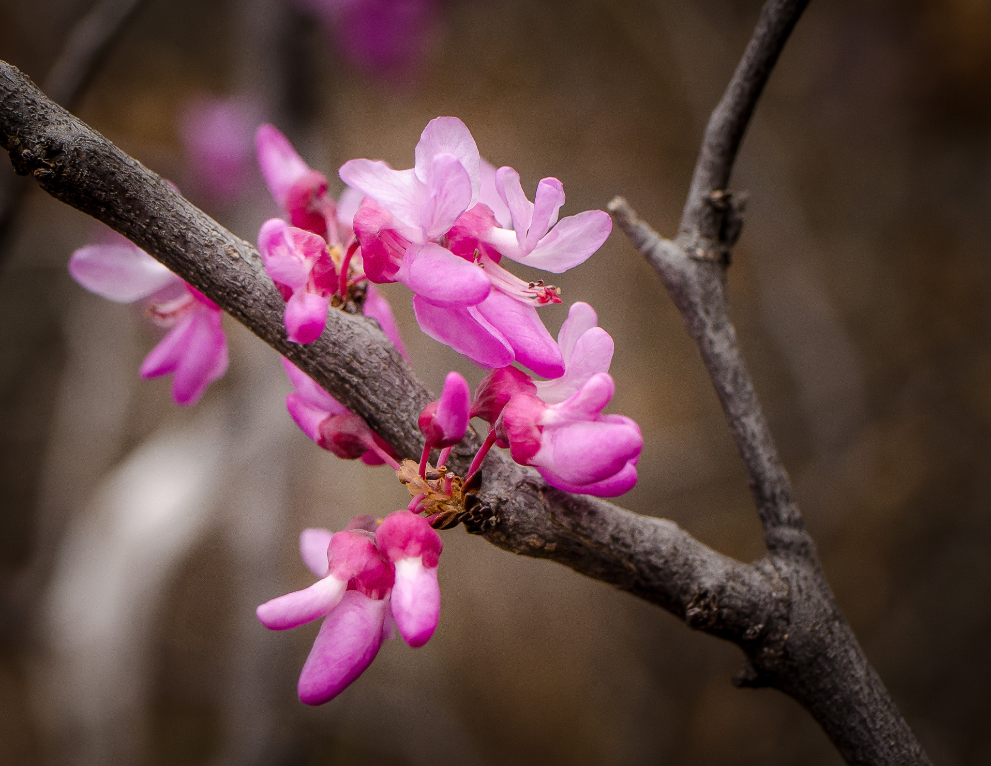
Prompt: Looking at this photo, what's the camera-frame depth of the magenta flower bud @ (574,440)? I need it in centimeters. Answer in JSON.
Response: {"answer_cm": 4.3}

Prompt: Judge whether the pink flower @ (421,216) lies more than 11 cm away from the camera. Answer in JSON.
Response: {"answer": false}

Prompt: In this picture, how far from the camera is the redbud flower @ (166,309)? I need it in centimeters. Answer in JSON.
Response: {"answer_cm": 5.9}

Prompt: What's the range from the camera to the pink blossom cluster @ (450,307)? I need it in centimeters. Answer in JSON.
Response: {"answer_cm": 4.5}

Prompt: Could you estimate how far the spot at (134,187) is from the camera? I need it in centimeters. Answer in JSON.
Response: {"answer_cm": 4.7}

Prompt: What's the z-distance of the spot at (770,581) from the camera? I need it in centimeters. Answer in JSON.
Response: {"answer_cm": 5.7}

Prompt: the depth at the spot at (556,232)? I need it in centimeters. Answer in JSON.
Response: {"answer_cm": 4.8}

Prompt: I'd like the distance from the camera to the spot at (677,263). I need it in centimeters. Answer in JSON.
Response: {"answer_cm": 6.5}

